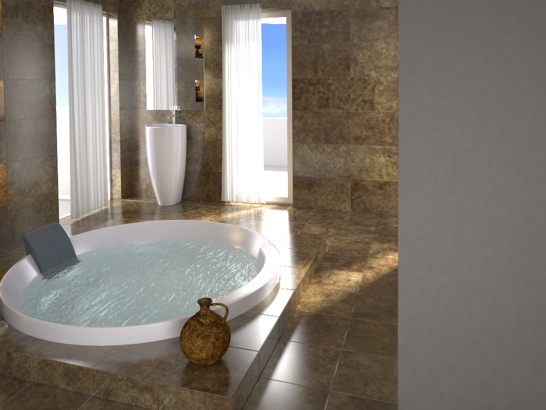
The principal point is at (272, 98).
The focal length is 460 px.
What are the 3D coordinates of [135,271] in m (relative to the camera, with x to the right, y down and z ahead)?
(-0.96, 1.20, 3.21)

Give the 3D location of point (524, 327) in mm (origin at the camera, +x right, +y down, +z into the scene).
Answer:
(519, 472, 951)

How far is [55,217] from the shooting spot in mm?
4506

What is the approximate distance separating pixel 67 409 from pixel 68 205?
3735mm

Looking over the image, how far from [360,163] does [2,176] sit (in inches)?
133

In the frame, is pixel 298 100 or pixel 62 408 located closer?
pixel 62 408

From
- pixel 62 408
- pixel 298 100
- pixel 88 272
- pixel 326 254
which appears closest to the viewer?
pixel 62 408

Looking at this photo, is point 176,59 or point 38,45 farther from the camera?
point 176,59

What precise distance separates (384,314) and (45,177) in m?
3.32

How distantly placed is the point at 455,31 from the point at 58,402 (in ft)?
7.29

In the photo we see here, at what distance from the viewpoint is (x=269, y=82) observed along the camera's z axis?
20143 millimetres

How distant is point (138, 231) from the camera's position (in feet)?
12.6

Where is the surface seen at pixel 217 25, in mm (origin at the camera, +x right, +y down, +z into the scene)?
(-638, -841, 5275)

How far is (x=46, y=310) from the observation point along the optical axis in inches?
104

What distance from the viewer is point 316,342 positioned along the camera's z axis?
2.45m

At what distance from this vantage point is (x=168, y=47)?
546cm

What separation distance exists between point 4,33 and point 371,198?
3.80 metres

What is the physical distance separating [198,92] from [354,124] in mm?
1838

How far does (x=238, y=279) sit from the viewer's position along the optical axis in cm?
307

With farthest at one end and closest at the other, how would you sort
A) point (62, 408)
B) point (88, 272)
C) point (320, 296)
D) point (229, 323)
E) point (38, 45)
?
point (38, 45) → point (88, 272) → point (320, 296) → point (229, 323) → point (62, 408)

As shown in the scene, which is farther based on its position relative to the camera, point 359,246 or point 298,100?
point 298,100

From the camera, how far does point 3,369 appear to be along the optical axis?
220 centimetres

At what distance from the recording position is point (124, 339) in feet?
7.31
